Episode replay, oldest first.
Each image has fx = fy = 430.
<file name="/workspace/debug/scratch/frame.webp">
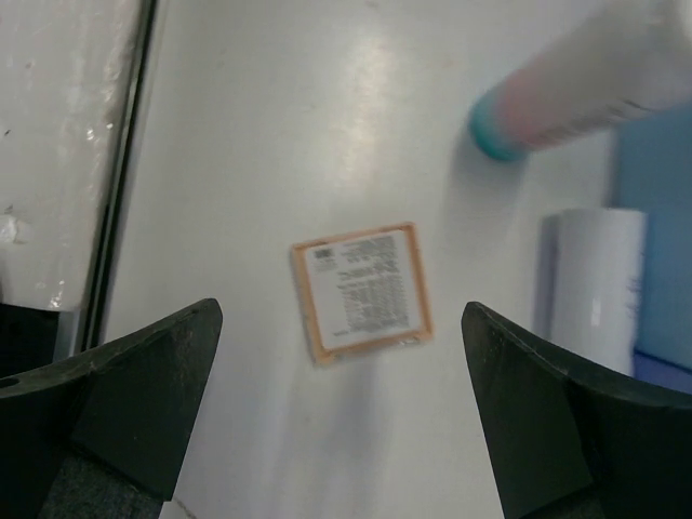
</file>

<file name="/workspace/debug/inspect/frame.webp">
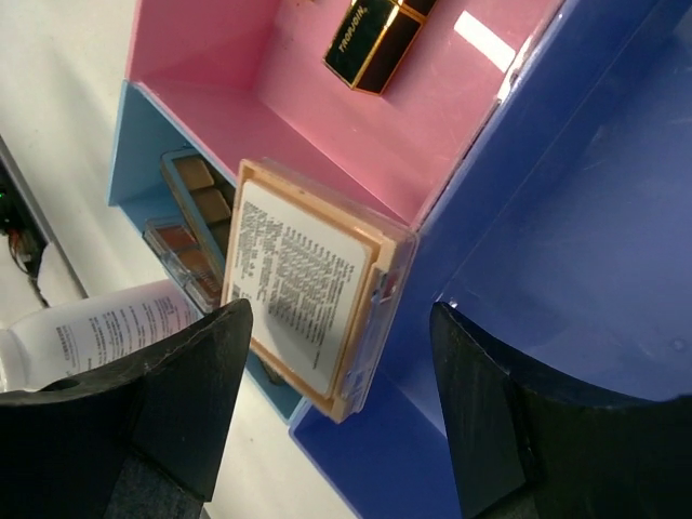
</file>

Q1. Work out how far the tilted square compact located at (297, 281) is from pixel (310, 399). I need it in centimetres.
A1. about 4 cm

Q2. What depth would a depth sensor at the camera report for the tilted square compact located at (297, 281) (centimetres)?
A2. about 14 cm

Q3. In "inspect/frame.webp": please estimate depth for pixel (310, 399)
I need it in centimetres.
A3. about 15 cm

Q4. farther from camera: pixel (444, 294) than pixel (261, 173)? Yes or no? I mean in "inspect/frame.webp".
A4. yes

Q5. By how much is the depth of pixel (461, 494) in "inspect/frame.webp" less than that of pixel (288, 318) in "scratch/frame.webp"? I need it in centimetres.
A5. 14 cm

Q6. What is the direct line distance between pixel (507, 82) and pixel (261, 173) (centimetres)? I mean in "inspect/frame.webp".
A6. about 8 cm

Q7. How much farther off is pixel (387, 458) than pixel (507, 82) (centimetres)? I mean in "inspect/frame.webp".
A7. about 9 cm

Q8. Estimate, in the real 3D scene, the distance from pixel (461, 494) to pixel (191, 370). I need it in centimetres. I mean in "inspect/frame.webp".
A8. about 7 cm

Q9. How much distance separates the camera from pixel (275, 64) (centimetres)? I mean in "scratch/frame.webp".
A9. about 24 cm

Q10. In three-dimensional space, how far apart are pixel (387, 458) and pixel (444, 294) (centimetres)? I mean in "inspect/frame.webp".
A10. about 8 cm

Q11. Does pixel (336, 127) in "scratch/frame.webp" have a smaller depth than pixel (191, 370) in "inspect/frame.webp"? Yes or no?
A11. no

